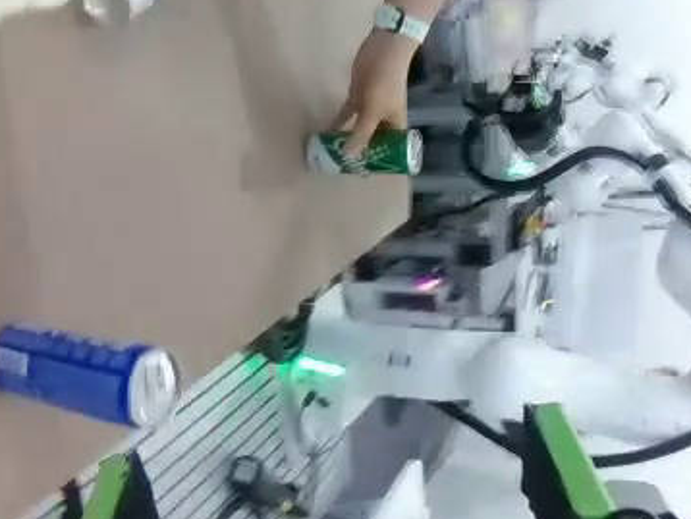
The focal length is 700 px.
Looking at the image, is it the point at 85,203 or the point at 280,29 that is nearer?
the point at 85,203

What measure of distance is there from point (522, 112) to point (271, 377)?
0.54 m

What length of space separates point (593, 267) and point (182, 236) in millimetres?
2931

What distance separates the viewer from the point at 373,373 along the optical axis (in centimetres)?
105.8

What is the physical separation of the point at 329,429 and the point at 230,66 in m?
0.67

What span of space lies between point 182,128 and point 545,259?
2.38 m

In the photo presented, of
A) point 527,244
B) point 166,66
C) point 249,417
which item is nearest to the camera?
point 166,66

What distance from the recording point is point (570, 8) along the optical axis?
3.42 metres

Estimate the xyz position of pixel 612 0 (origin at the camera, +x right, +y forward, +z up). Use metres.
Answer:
(1.402, 3.306, 1.330)

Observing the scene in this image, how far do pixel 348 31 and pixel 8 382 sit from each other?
2.207 ft

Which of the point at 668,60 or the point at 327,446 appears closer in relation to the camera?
the point at 327,446

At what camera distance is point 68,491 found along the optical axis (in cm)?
67.4

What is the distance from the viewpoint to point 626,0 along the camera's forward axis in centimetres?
327.7

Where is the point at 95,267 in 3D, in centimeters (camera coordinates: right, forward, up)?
(-19.5, 52.4, -0.7)

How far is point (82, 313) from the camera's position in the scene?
51.3 cm

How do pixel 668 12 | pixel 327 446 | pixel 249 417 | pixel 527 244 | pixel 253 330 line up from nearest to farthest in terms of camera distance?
pixel 253 330, pixel 249 417, pixel 327 446, pixel 527 244, pixel 668 12

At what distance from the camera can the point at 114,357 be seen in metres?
0.39

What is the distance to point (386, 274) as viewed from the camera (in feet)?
9.89

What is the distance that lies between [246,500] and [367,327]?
1.064 ft

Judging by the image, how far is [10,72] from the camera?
0.43 meters

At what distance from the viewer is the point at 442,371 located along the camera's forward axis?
1017 mm

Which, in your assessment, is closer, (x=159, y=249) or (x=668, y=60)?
(x=159, y=249)

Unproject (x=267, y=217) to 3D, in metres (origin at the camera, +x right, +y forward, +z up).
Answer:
(-0.085, 0.757, 0.046)
